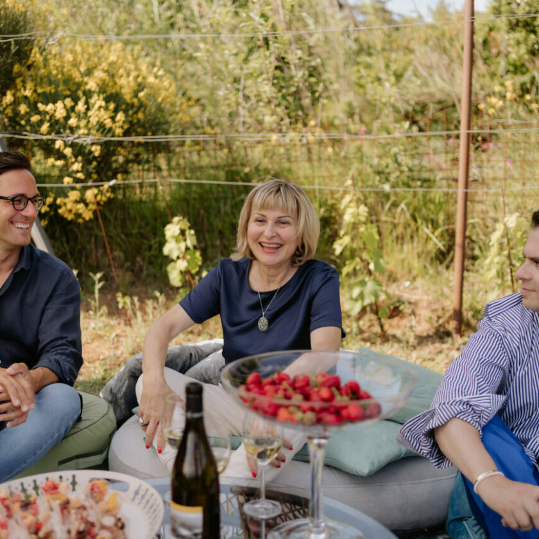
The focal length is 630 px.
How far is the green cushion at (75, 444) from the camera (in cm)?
213.7
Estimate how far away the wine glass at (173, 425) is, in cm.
121.4
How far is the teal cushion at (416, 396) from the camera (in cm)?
238.3
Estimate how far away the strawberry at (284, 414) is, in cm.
105.8
